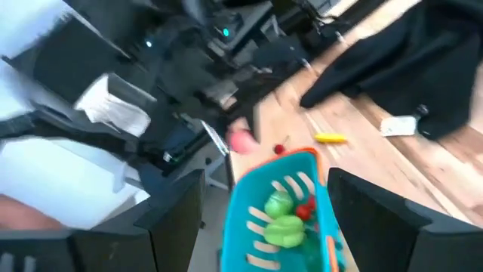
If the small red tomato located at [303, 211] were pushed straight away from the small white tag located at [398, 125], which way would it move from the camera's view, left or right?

Left.

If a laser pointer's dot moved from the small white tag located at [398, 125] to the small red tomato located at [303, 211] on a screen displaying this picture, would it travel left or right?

Left.

